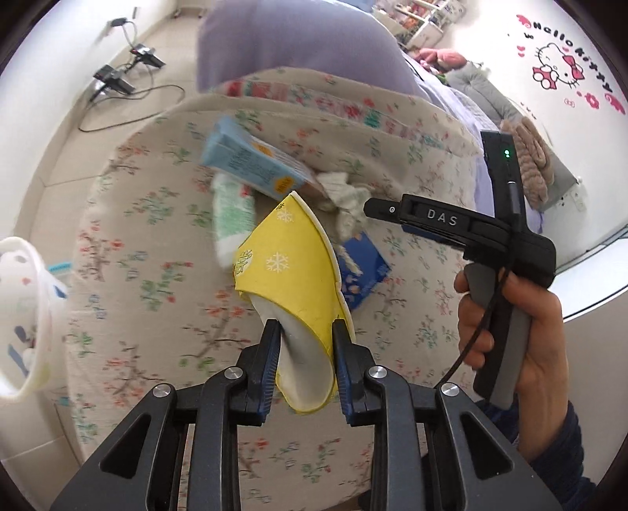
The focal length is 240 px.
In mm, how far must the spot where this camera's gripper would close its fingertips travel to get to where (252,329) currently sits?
81

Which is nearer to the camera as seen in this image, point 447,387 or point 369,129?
point 447,387

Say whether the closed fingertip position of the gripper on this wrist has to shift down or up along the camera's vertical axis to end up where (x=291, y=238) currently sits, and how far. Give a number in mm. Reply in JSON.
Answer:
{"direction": "up", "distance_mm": 49}

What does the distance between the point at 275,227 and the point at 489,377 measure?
0.19 meters

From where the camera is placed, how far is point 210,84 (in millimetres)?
188

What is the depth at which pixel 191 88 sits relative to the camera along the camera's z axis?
2.313 feet

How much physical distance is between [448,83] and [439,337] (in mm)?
2127

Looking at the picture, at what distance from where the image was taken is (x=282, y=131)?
0.21 meters

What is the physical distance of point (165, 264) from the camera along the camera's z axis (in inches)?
7.09

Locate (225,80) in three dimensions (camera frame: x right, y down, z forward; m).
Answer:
(-0.084, -0.187, 0.182)

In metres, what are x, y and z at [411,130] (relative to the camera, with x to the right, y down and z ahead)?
(0.119, -0.154, 0.227)

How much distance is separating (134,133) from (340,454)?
1.304ft

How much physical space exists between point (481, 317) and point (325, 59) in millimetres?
257

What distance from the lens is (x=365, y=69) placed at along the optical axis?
17.8 cm

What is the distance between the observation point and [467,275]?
139mm

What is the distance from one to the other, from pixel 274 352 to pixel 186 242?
0.15 meters

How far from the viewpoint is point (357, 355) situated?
8.8cm

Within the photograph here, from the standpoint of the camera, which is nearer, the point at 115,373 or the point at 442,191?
the point at 115,373

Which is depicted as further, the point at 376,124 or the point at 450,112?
the point at 450,112

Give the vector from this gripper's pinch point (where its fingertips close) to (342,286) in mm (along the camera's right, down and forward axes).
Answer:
(32, -15, 88)

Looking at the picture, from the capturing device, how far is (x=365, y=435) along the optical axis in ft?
0.64

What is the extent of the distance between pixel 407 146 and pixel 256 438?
0.33 metres

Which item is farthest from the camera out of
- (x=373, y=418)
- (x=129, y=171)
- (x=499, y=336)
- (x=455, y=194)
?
(x=455, y=194)

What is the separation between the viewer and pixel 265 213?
241mm

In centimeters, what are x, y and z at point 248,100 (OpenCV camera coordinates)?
(-5.7, -15.8, 18.9)

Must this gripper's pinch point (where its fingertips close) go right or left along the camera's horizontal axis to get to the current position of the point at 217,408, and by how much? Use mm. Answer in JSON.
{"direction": "left", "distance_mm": 26}

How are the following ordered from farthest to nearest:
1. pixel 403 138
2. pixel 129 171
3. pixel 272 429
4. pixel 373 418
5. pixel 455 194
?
pixel 455 194 → pixel 403 138 → pixel 129 171 → pixel 272 429 → pixel 373 418
